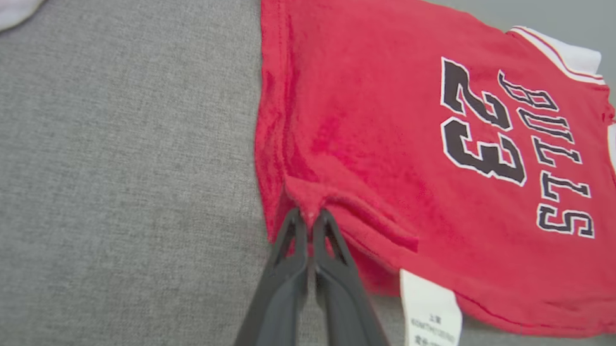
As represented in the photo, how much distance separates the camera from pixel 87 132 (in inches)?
5.74

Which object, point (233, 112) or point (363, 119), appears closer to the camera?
point (233, 112)

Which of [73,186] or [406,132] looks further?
[406,132]

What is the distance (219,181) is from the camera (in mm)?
156

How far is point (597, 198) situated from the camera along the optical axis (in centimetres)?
25.6

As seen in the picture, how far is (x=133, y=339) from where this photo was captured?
0.12 metres

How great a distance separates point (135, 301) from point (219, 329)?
0.120 feet

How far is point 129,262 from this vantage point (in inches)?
5.10

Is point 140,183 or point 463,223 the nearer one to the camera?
point 140,183

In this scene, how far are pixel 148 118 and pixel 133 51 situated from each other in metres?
0.04

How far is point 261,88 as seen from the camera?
7.33 inches

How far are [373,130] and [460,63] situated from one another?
0.13 metres

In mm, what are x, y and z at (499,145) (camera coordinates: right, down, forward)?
(151, -21, 239)

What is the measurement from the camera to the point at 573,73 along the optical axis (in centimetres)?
34.5

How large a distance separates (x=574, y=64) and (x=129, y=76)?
0.45m

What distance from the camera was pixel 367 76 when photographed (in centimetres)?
21.3

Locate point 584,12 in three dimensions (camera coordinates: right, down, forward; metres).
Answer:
(0.628, -0.369, 0.681)

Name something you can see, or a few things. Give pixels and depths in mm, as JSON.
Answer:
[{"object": "red shirt", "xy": [369, 117], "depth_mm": 200}]
